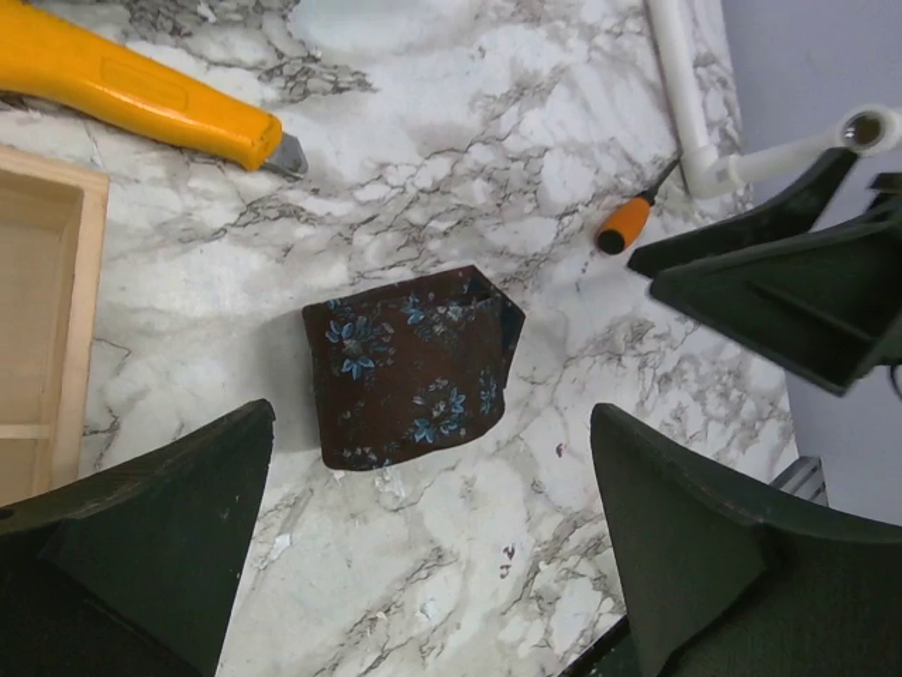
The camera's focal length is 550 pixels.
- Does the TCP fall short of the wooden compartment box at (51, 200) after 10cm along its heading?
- no
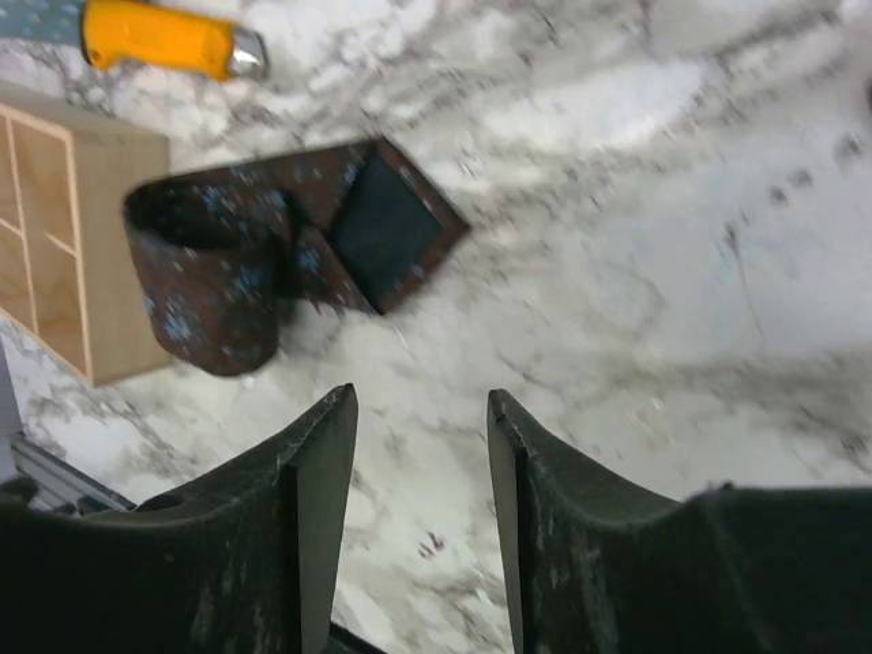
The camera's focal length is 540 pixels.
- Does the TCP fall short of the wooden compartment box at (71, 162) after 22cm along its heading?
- no
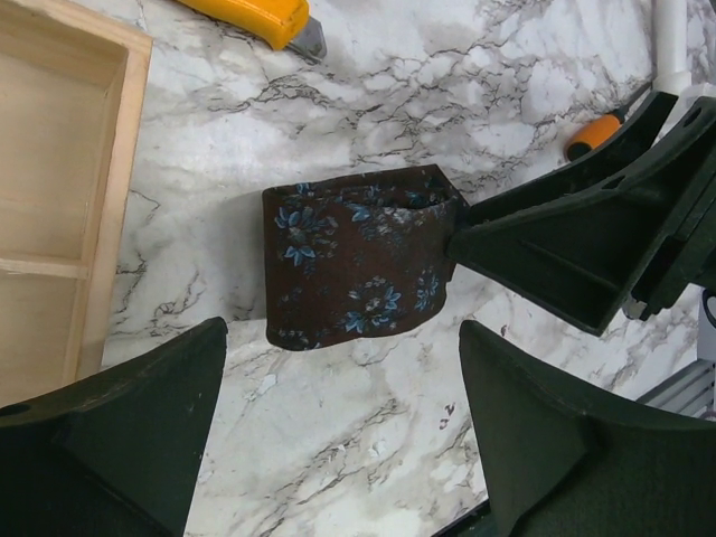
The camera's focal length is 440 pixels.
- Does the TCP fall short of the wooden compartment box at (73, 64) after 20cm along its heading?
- no
